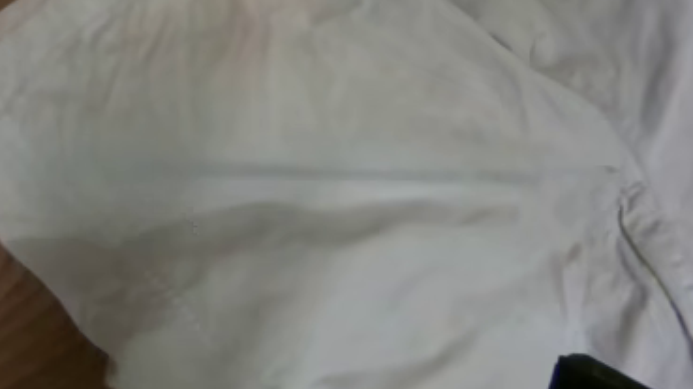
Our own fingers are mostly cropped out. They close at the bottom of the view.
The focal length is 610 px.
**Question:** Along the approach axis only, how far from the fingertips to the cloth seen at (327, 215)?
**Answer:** About 24.4 centimeters.

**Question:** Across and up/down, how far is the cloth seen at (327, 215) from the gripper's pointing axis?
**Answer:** 4.0 centimeters to the right; 11.9 centimeters down.

